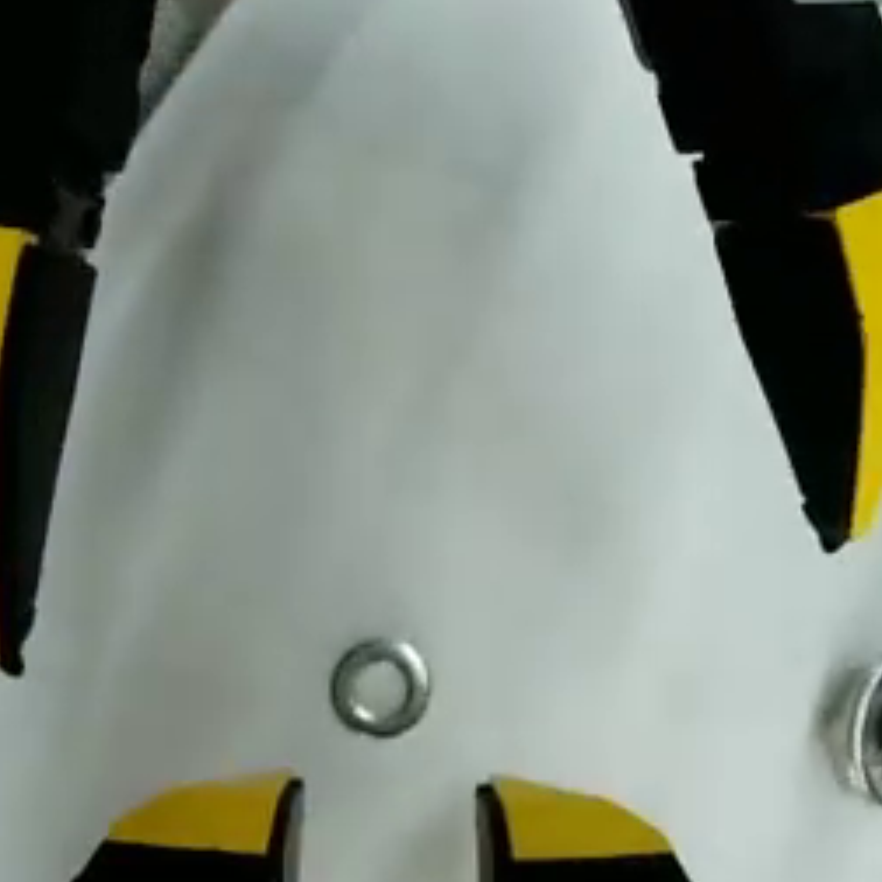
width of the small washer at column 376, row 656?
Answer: 1.9 cm
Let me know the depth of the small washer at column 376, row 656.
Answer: 14.4 cm
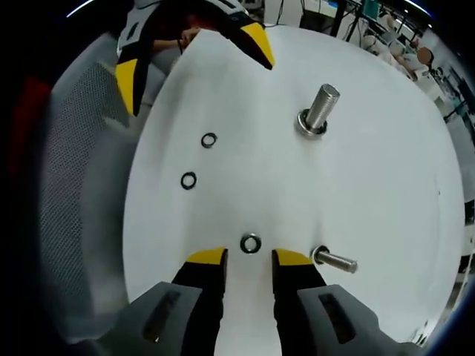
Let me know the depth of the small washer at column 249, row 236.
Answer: 14.1 cm
